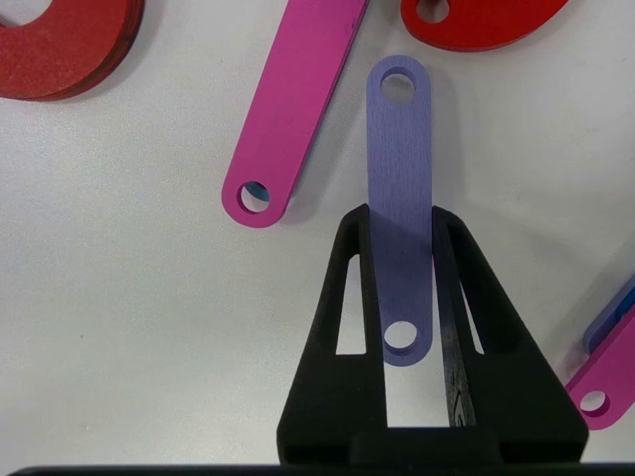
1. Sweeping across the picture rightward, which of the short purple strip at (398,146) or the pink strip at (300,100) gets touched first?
the pink strip
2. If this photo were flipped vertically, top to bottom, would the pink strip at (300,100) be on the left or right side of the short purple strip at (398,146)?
left
